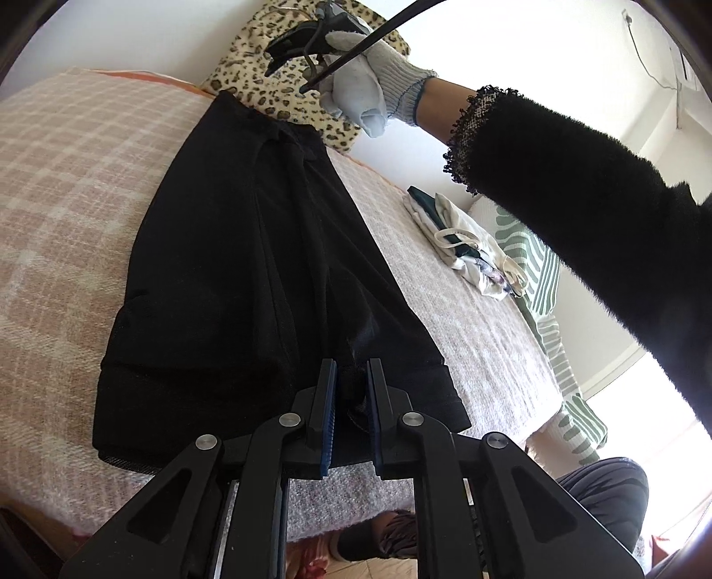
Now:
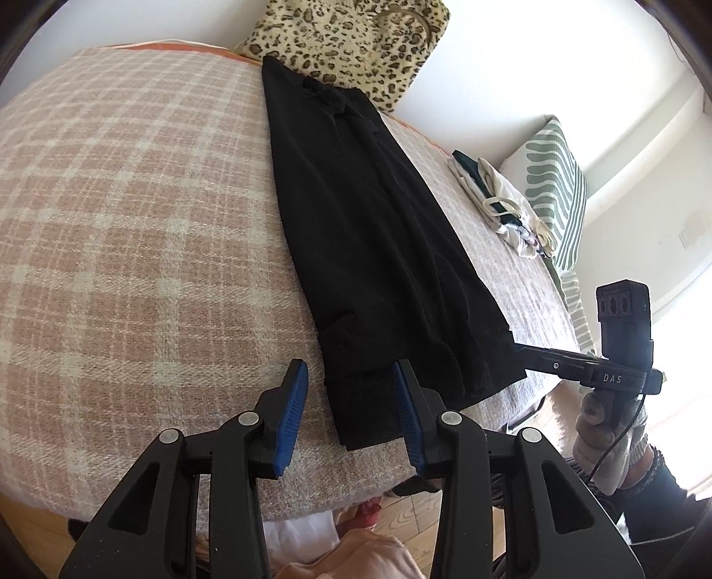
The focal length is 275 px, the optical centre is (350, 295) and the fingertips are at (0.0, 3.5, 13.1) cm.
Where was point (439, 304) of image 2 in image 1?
[321, 318]
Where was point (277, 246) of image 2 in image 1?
[131, 238]
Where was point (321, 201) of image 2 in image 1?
[199, 204]
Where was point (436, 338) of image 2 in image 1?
[274, 350]
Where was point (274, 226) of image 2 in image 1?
[138, 221]
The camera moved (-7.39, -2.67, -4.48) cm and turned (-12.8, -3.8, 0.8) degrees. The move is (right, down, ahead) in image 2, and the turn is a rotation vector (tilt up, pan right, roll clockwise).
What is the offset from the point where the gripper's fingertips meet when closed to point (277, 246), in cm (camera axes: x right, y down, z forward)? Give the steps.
Same point in image 1: (131, 238)
Lens distortion: too large to triangulate
Depth ≈ 15.8 cm
Right of the camera ≈ -4.4 cm
Down from the camera ≈ -2.9 cm
From the fingertips = (right, down, depth) − fingertips = (-4.4, -2.9, 15.8) − (0.0, 3.5, 13.1) = (-4.4, -6.4, 2.7) cm
Between the fingers? no
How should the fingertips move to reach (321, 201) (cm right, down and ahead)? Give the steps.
Same point in image 1: (199, 204)
Lens distortion: too large to triangulate
Depth ≈ 19.3 cm
Right of the camera ≈ -2.2 cm
Down from the camera ≈ -7.0 cm
From the fingertips = (right, down, depth) − fingertips = (-2.2, -7.0, 19.3) − (0.0, 3.5, 13.1) = (-2.2, -10.5, 6.2) cm
Between the fingers? no
